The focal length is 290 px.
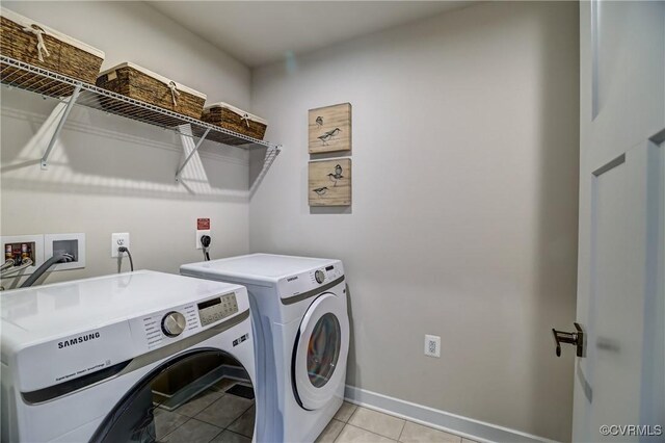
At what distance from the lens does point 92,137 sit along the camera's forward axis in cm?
139

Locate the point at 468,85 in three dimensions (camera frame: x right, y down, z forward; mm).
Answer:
(753, -753, 1634)

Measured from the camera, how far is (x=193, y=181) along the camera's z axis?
6.17 ft

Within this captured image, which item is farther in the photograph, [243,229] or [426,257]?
[243,229]

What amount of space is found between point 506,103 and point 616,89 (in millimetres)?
1008

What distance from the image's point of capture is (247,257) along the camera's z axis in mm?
1943

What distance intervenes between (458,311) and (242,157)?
72.1 inches

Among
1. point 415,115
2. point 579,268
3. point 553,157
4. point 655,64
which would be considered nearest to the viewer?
point 655,64

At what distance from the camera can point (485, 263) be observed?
1599 millimetres

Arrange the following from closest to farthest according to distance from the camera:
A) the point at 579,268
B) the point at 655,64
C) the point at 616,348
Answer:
the point at 655,64, the point at 616,348, the point at 579,268

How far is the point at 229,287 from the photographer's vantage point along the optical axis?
1.08m

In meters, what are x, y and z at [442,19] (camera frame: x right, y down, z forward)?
(0.63, -1.16, 1.69)

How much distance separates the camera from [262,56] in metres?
2.14

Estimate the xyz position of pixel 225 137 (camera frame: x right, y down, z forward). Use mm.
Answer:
(-703, -552, 1943)

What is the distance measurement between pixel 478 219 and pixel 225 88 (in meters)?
1.88

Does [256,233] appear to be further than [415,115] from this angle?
Yes

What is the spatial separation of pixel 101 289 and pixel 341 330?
1163 millimetres

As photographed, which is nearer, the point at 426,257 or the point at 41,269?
the point at 41,269

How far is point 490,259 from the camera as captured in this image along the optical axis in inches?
62.5

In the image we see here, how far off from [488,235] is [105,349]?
166 cm

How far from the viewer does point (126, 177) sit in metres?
1.52

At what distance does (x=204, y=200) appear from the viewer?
195cm

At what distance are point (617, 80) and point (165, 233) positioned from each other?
1.95 metres
